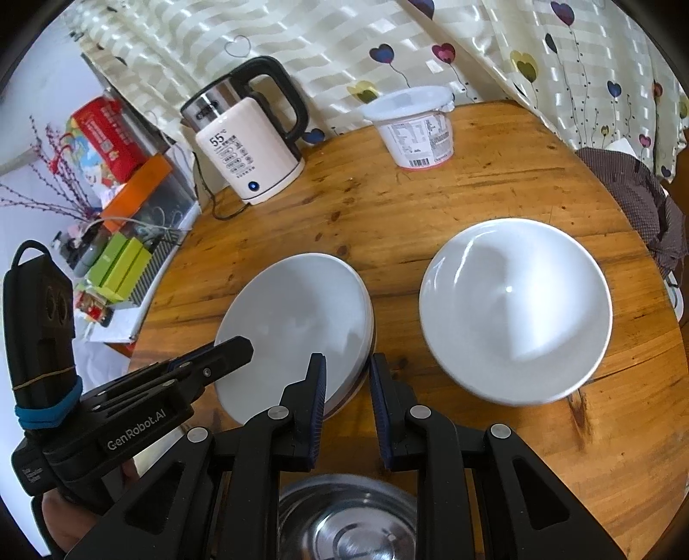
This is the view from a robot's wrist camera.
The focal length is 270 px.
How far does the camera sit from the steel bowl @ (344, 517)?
Approx. 131 mm.
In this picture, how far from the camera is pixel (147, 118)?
Approx. 372 mm.
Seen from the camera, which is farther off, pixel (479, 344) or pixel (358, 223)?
Pixel (358, 223).
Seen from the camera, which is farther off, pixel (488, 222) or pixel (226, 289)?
Pixel (226, 289).
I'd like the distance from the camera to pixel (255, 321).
Approx. 183 mm.
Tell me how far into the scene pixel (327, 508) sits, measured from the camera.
Approx. 132 mm.
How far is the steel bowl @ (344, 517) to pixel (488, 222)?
Approx. 215 mm.
